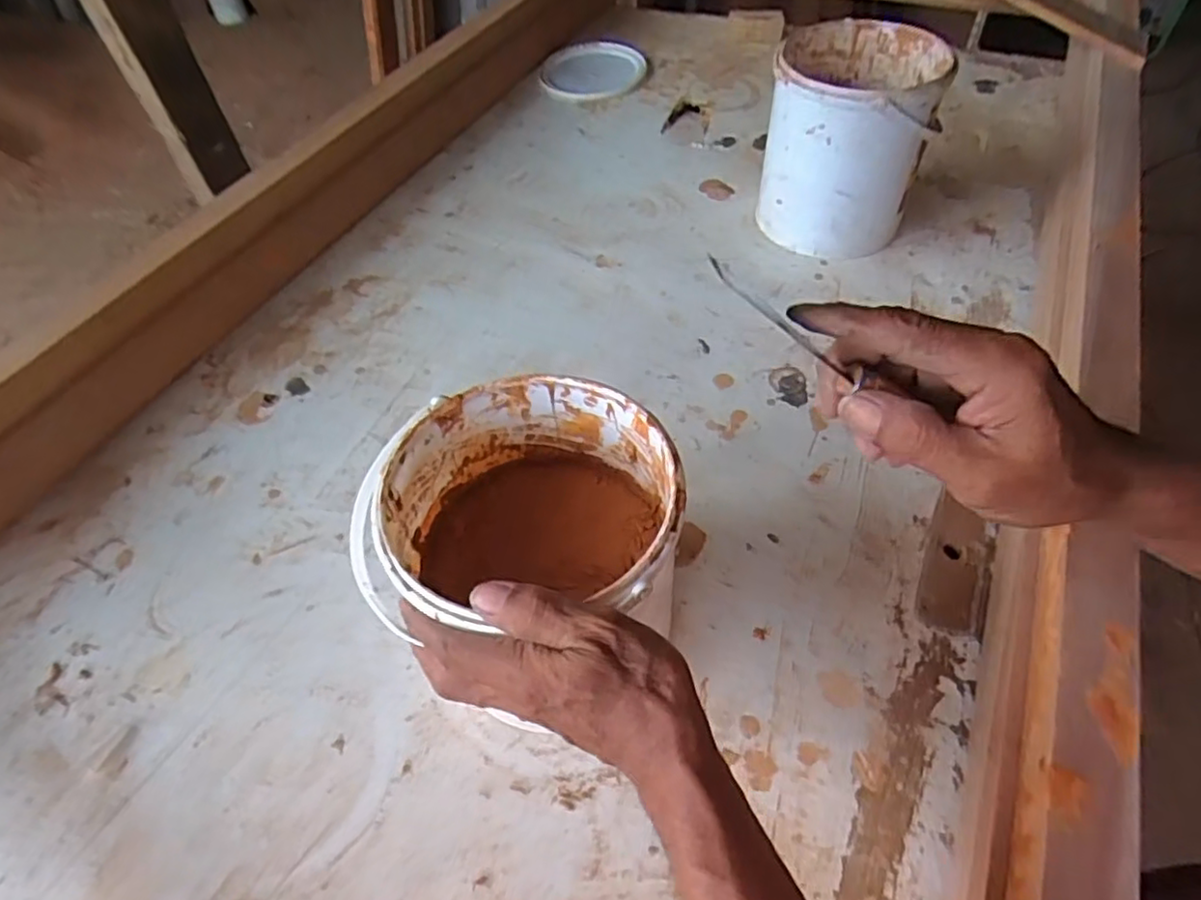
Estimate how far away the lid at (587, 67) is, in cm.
112.2
